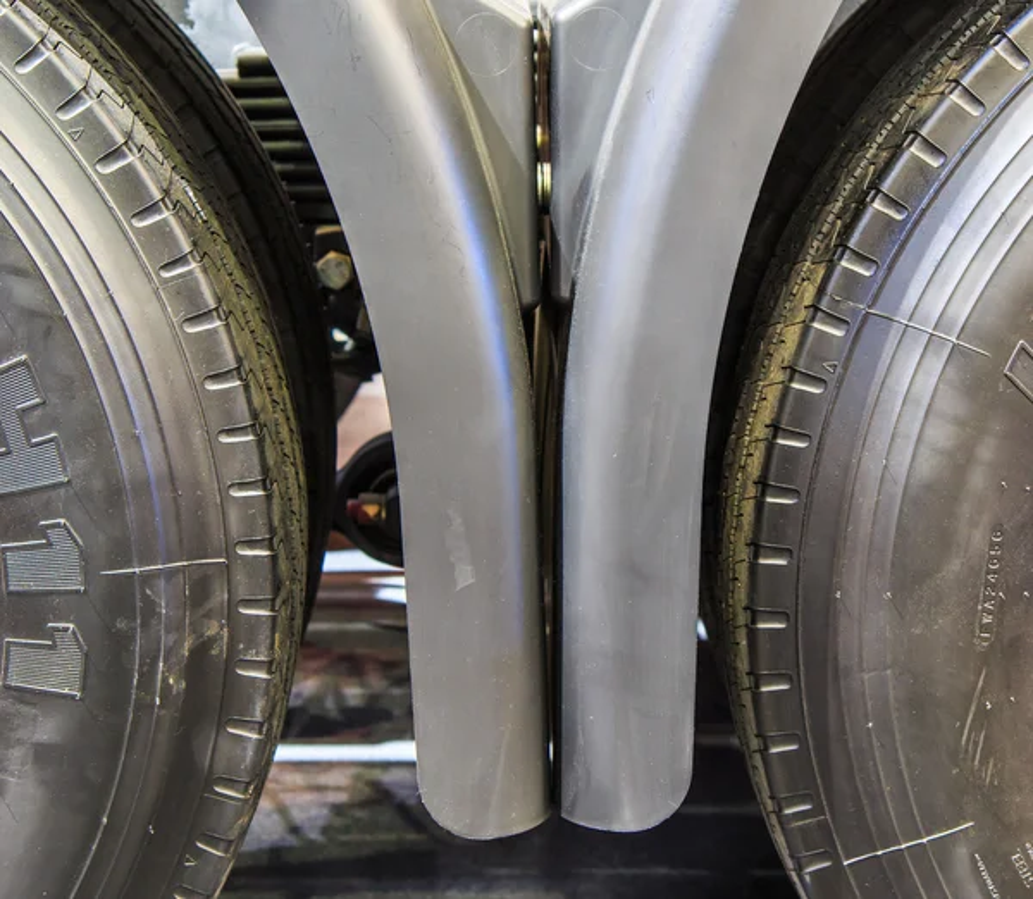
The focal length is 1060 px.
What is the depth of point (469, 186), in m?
0.560
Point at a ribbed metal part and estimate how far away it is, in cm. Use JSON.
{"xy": [281, 136], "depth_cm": 89.8}
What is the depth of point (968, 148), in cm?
57.1
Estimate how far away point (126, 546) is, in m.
0.583
